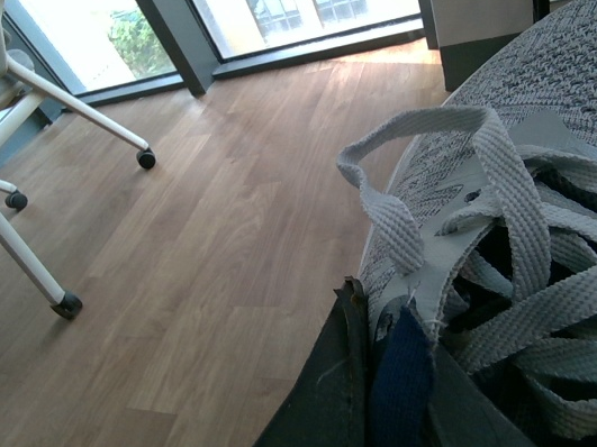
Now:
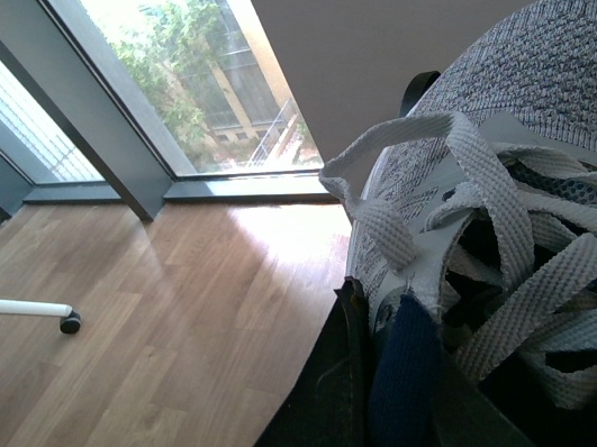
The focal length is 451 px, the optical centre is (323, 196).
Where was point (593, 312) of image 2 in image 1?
on the gripper
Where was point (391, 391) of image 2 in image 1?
on the gripper
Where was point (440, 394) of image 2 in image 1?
on the gripper
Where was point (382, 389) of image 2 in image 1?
on the gripper
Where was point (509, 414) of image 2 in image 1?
on the gripper
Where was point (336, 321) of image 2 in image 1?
on the gripper
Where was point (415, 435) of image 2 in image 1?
on the gripper
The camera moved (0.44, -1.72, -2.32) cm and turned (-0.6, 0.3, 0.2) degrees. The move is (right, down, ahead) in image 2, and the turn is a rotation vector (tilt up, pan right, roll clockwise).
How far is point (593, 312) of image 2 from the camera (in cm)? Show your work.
Same point in image 1: it moves with the camera, so can't triangulate
Estimated depth ≈ 8.4 cm
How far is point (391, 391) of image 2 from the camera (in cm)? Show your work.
Same point in image 1: it moves with the camera, so can't triangulate
Estimated depth ≈ 6.6 cm
